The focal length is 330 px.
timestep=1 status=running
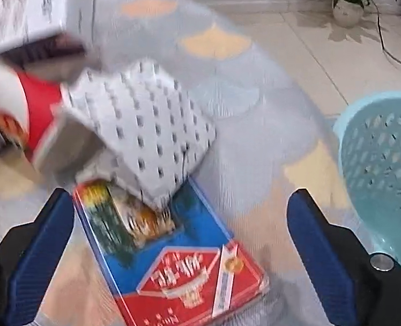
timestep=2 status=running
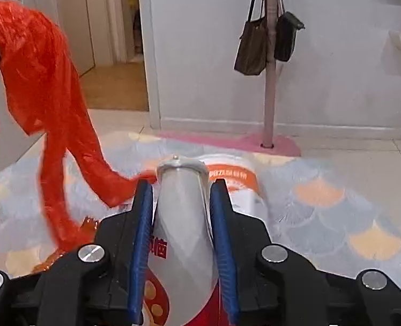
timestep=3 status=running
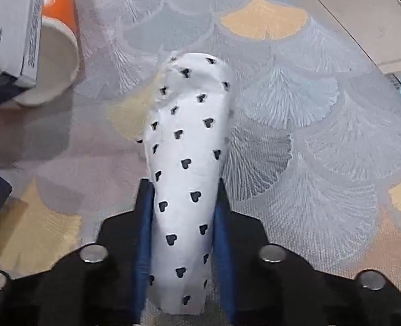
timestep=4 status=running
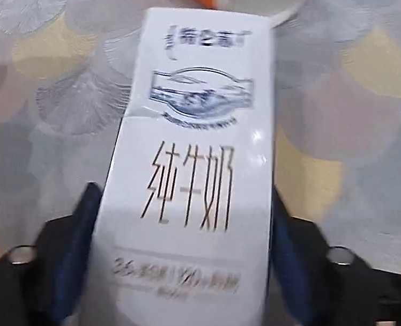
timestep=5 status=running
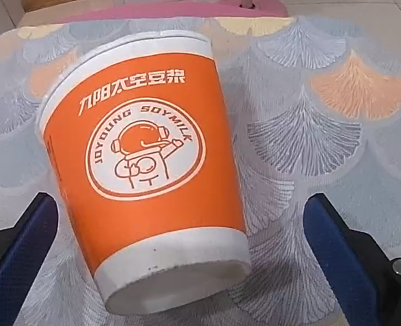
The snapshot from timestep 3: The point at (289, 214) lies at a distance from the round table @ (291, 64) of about 87 mm.
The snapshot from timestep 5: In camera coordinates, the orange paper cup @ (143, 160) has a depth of 104 mm.
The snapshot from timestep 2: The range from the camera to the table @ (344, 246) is 295 mm.
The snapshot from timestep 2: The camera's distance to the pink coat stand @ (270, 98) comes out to 1572 mm.
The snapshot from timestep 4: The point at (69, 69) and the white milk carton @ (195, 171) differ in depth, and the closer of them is the white milk carton @ (195, 171).
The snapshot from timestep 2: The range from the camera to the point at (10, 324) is 61 mm.
